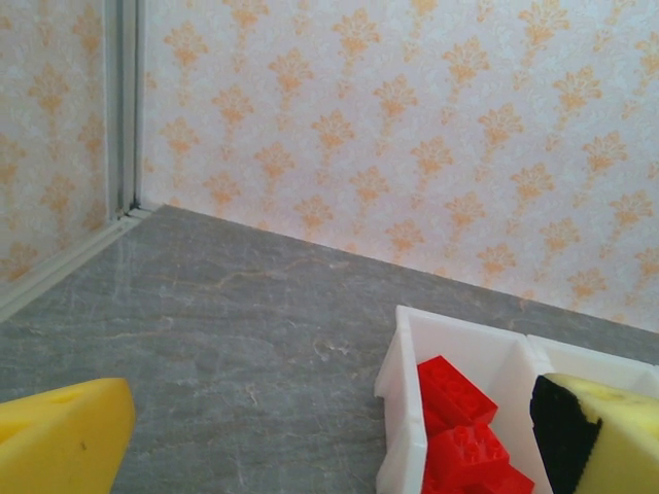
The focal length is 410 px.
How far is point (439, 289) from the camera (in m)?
0.565
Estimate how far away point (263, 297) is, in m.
0.458
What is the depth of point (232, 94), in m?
0.558
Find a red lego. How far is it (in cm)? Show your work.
Position in the image: (449, 393)
Edge pixels: (436, 414), (467, 379)
Span in pixels = sqrt((467 - 436)**2 + (414 - 379)**2) = 47 px
Physical span ~ 3.9 cm
Depth = focal length * physical span / span in pixels = 410 * 3.9 / 47 = 34.0 cm
